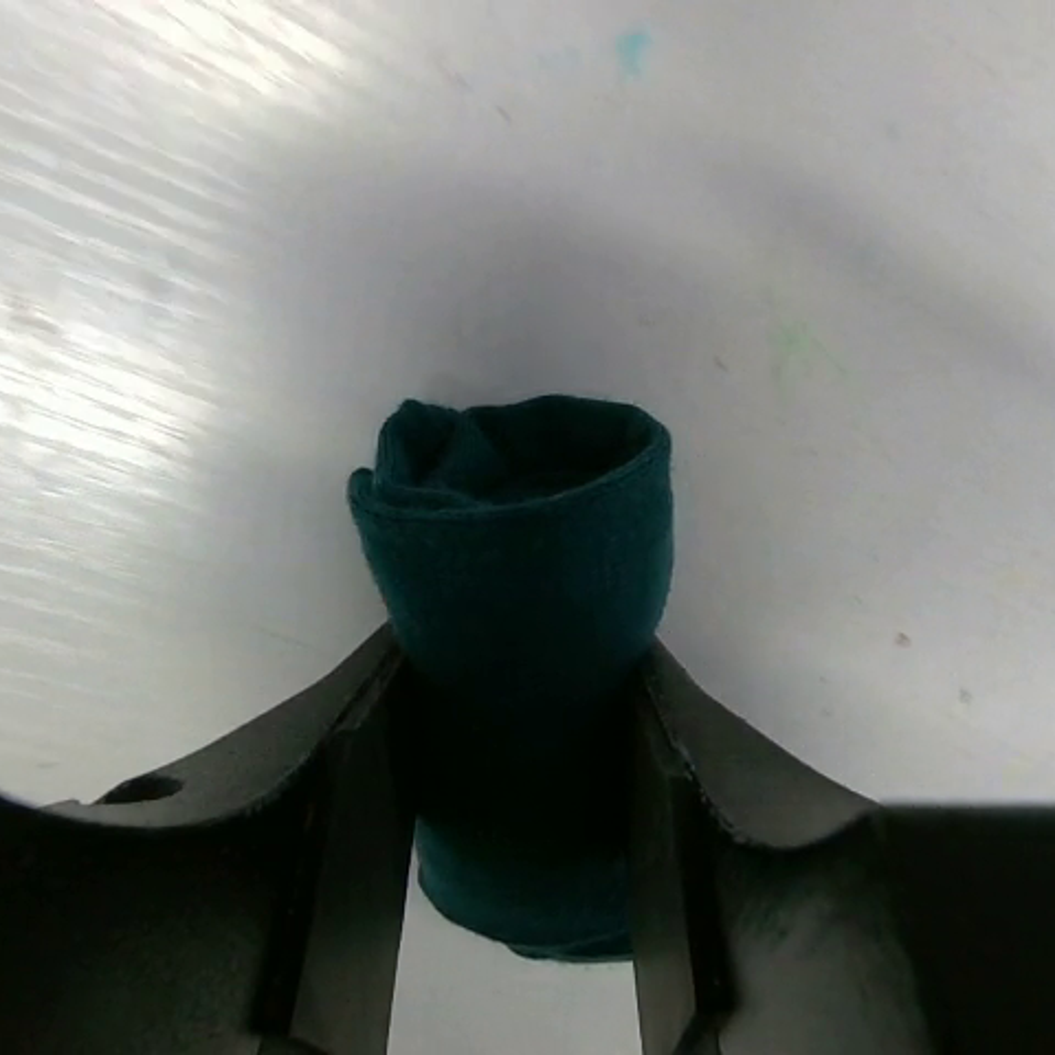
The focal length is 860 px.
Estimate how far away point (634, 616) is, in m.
0.122
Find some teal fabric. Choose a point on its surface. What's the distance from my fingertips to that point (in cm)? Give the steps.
Where the fingertips would meet: at (525, 635), depth ~ 14.9 cm
Teal fabric: at (515, 532), depth ~ 10.7 cm
Ahead = object depth - fingertip depth = 10.7 - 14.9 = -4.2 cm
Right of the fingertips ~ 0.0 cm
Down from the fingertips ~ -1.8 cm
Straight-line distance = sqrt(ahead**2 + right**2 + down**2) = sqrt((-4.2)**2 + 0.0**2 + (-1.8)**2) = 4.6 cm
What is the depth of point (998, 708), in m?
0.204
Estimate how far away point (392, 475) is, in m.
0.126
